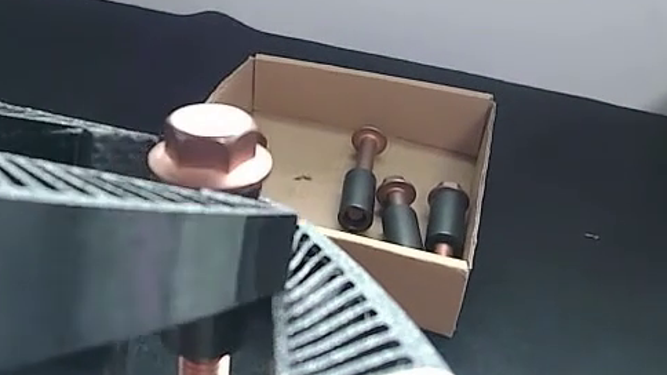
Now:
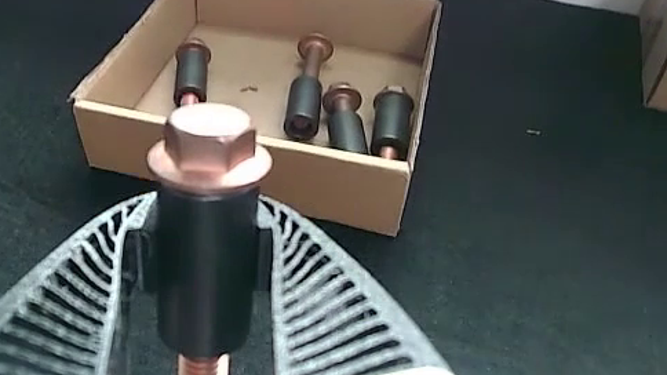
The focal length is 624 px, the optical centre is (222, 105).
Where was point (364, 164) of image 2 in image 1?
[418, 259]
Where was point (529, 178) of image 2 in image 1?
[591, 286]
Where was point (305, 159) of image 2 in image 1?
[358, 250]
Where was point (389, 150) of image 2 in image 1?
[444, 247]
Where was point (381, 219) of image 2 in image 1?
[436, 318]
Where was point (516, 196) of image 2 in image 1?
[577, 304]
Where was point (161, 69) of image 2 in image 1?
hidden
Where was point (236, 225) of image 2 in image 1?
moved
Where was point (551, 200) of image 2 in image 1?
[614, 310]
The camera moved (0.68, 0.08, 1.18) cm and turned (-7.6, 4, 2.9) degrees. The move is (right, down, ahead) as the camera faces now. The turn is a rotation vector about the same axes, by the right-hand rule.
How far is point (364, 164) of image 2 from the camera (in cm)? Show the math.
In image 1: (418, 259)
Lens distortion: small
Without the rotation = (418, 259) rotated by (7.6, -4, -2.9) degrees = (372, 163)
Disparity in x = 372 - 364 = 8 px, too small to triangulate
Depth ~ 25.3 cm
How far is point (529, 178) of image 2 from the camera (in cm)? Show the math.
In image 1: (591, 286)
Lens distortion: small
Without the rotation = (591, 286) rotated by (7.6, -4, -2.9) degrees = (532, 178)
Disparity in x = 532 - 529 = 3 px, too small to triangulate
Depth ~ 30.8 cm
